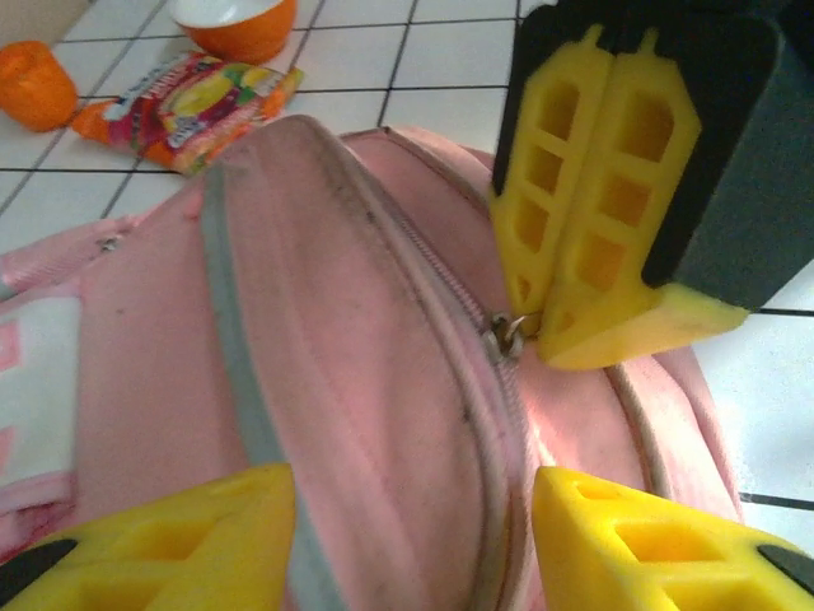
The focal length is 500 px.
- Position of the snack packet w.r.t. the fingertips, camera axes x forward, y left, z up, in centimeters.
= (29.9, 16.3, 19.7)
